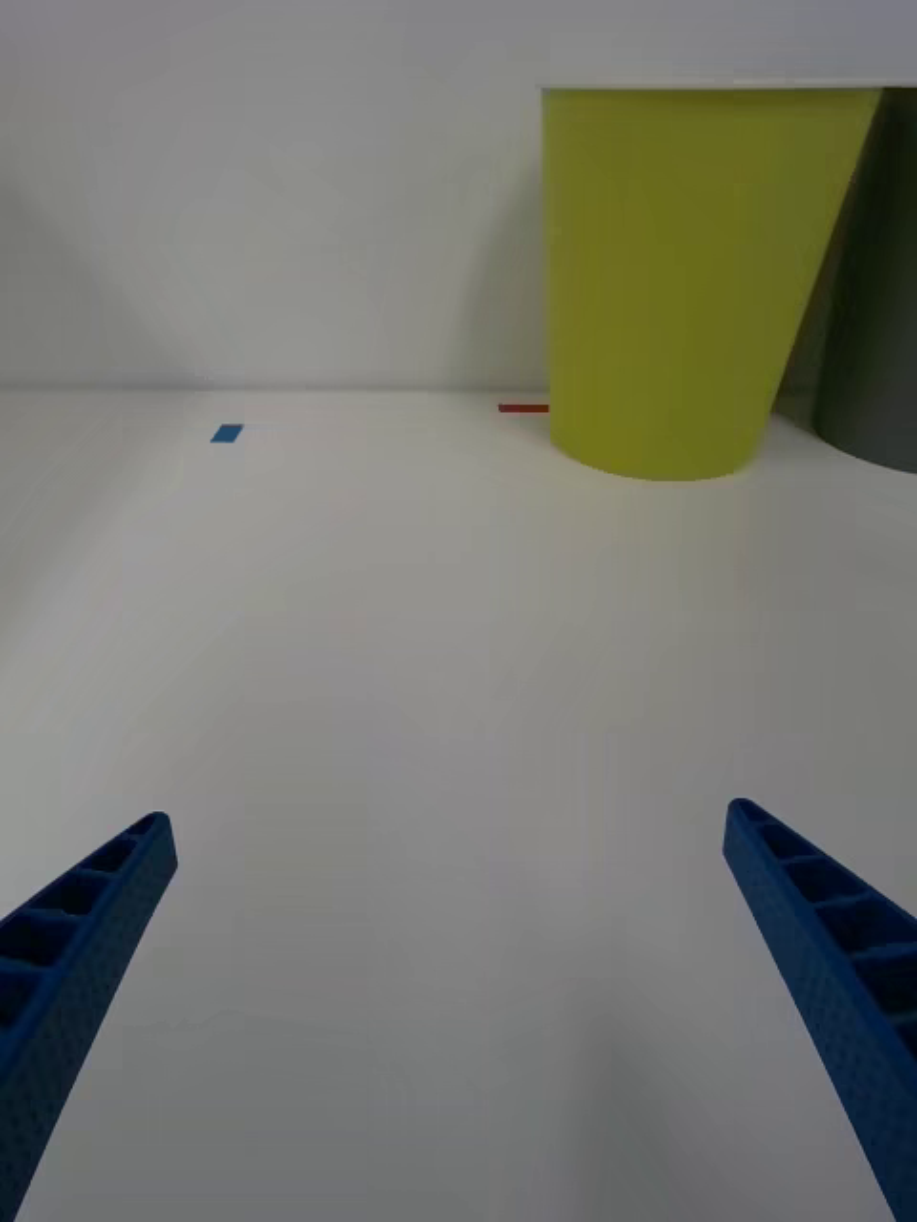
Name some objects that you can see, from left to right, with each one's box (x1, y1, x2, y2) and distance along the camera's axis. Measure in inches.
1. yellow-green cup: [543, 90, 879, 479], 16.6 in
2. dark gray cup: [814, 90, 917, 472], 20.9 in

